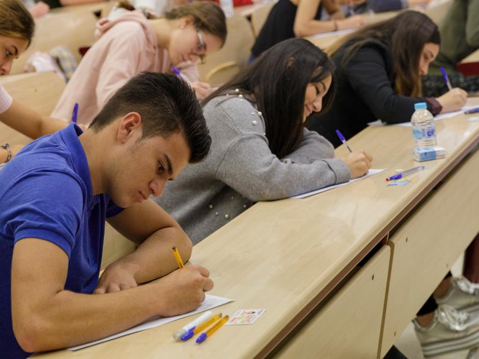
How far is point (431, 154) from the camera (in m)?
2.186
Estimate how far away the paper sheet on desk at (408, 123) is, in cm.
272.9
